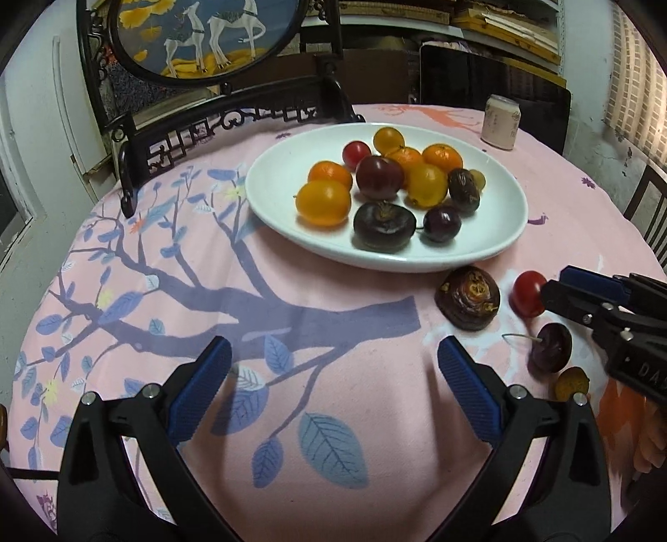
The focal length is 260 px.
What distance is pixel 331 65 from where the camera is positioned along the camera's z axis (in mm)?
344

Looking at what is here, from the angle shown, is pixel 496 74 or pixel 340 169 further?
pixel 496 74

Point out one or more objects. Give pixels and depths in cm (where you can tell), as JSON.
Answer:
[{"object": "wrinkled brown fruit", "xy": [468, 298], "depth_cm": 13.2}, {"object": "dark stemmed cherry", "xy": [550, 348]}, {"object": "chair", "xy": [636, 196]}, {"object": "white plate", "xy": [283, 195], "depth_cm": 22.4}, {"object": "small yellow-brown fruit", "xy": [573, 382]}, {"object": "red tomato", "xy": [527, 292], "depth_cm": 12.9}]

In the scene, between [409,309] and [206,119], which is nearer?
[409,309]

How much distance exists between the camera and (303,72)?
85.8 centimetres

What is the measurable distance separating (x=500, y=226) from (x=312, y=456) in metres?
0.207

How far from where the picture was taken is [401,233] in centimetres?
16.0

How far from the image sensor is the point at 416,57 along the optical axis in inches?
31.61

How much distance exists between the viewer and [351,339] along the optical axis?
0.141m

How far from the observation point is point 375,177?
194 millimetres

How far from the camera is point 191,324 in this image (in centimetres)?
15.0

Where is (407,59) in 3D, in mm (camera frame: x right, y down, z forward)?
(323, -888, 811)

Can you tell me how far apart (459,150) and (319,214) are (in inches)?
8.21

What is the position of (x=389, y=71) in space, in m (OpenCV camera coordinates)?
(0.244, -0.832, 0.856)

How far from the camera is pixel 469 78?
65.14 inches

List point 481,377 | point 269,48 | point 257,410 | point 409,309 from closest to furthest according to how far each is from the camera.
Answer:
point 481,377 < point 257,410 < point 409,309 < point 269,48

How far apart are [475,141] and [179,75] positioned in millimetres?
482
